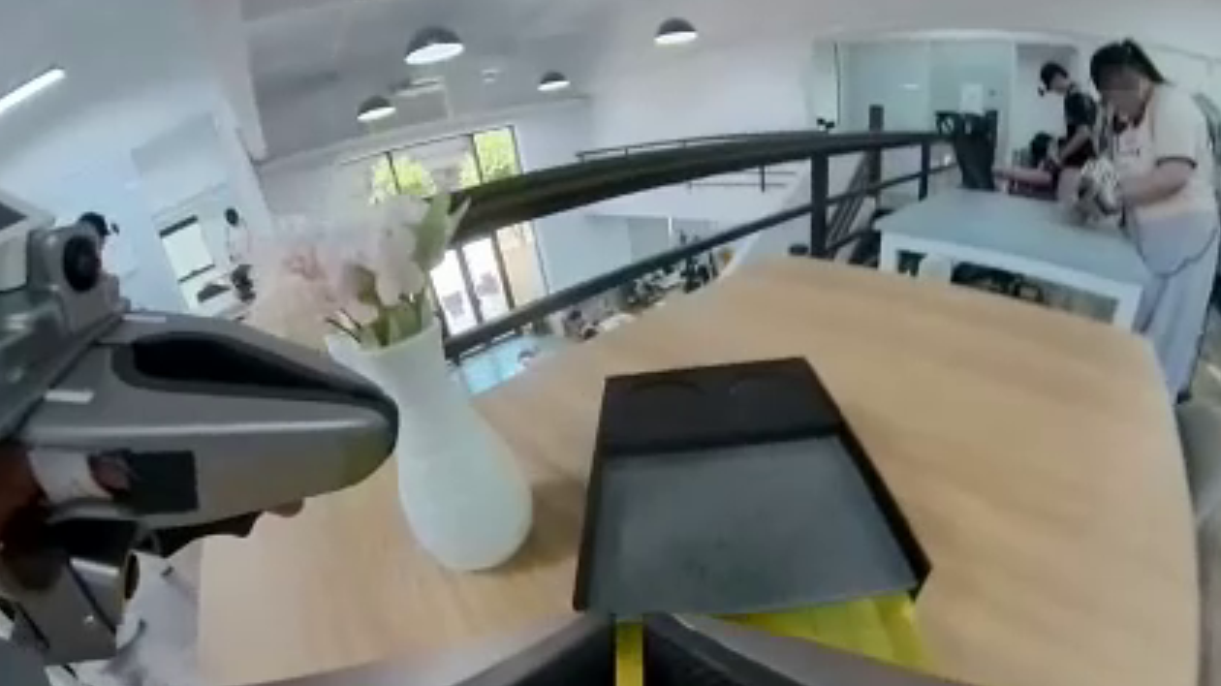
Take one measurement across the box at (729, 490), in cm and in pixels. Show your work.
Physical span ≈ 20.7 cm
Opposite edges: (586, 502), (881, 478)
Apparent span = sqrt((881 - 586)^2 + (502 - 478)^2) = 296 px
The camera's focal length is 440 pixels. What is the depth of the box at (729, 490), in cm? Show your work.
Distance from the camera = focal length * physical span / apparent span = 440 * 20.7 / 296 = 30.8 cm
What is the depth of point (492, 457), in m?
0.32
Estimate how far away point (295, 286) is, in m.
0.20
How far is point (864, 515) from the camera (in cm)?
26.0
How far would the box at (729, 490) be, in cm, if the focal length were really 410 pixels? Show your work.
Distance from the camera = focal length * physical span / apparent span = 410 * 20.7 / 296 = 28.7 cm
